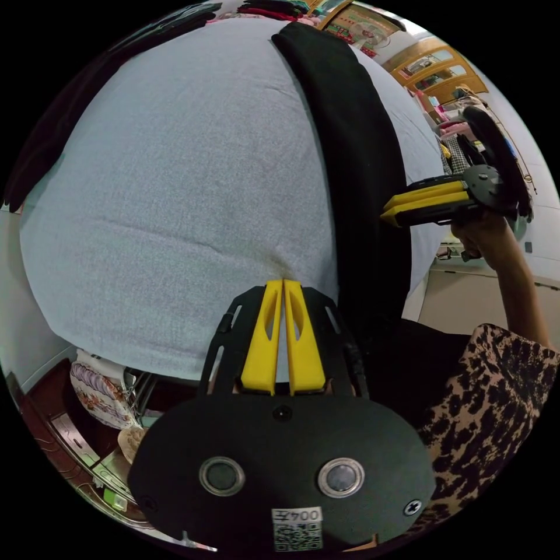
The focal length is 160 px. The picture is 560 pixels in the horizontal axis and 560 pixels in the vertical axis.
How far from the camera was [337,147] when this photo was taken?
0.583 ft

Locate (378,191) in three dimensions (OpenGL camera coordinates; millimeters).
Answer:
(133, 131, -184)

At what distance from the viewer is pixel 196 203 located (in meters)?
0.159

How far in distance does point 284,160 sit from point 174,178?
0.141m

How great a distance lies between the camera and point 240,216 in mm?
176

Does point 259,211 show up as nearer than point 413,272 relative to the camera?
Yes

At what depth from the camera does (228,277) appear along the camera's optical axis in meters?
0.181

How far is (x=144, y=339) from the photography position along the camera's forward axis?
155 mm

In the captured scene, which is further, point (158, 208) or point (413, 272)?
point (413, 272)

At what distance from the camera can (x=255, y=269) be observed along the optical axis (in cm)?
18.9

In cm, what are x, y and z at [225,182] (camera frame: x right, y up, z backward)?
(-6.7, 12.1, -16.5)

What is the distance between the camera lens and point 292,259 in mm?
201

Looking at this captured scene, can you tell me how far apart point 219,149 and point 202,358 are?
264mm

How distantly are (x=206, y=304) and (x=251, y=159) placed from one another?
186 mm

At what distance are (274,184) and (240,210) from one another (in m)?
0.056

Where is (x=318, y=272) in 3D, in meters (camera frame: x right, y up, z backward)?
(0.047, 0.017, -0.215)

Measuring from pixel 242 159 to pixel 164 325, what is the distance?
0.222m

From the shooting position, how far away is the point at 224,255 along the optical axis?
17.7cm

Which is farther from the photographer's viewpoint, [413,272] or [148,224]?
[413,272]

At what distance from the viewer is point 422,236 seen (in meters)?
0.286

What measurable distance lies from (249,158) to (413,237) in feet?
1.106
